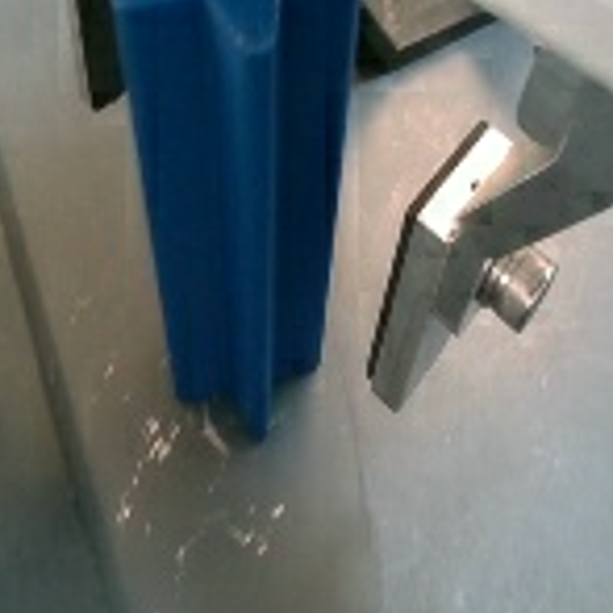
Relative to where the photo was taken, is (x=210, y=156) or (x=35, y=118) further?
(x=35, y=118)

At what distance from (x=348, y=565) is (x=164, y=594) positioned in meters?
0.05

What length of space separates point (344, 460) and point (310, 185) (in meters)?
0.06

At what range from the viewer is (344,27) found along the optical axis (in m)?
0.12

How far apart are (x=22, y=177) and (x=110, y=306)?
56mm

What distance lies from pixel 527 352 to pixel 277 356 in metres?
0.07

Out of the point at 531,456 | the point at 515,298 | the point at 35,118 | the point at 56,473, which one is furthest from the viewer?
the point at 35,118

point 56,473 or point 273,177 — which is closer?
point 273,177

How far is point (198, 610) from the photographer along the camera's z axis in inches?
6.27

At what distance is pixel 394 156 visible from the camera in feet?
0.76

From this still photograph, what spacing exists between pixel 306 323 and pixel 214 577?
5.5 cm

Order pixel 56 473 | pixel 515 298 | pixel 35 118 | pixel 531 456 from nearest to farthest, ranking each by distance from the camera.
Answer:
pixel 515 298 < pixel 56 473 < pixel 531 456 < pixel 35 118

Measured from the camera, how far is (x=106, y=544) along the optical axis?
0.17 m

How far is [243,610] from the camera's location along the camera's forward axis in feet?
0.53

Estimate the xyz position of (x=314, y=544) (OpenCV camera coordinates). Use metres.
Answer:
(0.002, 0.046, 0.169)

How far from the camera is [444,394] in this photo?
0.626 ft

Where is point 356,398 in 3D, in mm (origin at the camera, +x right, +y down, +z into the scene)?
(14, 20, 188)

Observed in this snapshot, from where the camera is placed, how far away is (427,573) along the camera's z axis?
16.8cm

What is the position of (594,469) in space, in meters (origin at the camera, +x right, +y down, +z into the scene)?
(0.075, 0.033, 0.183)

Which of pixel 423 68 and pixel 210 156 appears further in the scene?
pixel 423 68

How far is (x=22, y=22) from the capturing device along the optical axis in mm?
256

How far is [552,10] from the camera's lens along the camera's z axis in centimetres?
6.9

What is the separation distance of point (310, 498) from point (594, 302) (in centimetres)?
9.9
